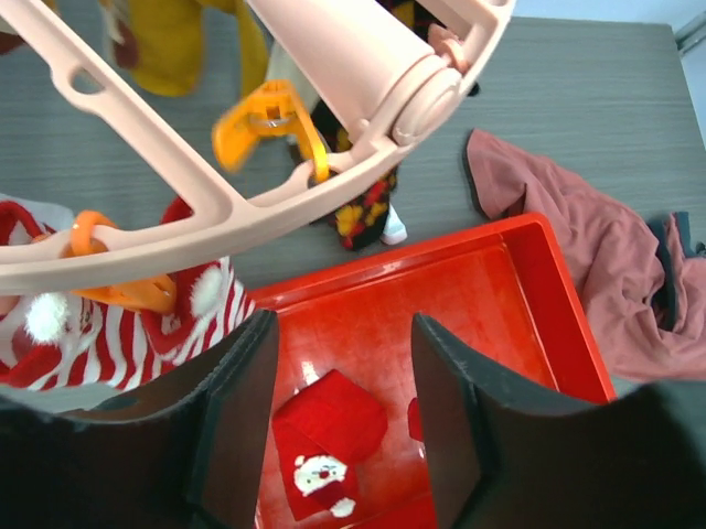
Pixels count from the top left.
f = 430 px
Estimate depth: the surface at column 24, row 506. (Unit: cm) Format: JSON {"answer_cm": 3.8}
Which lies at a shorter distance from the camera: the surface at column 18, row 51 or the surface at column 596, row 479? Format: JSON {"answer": "surface at column 596, row 479"}
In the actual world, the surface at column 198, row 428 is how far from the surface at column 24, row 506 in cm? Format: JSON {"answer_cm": 3.3}
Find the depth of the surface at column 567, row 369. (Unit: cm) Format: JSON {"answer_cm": 52.8}
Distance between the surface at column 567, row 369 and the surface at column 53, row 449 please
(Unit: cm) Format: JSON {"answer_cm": 57.8}
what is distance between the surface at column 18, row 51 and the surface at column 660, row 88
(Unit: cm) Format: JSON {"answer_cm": 91.7}
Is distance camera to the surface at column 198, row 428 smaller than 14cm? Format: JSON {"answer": true}
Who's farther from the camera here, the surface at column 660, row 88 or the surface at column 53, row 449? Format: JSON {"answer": "surface at column 660, row 88"}
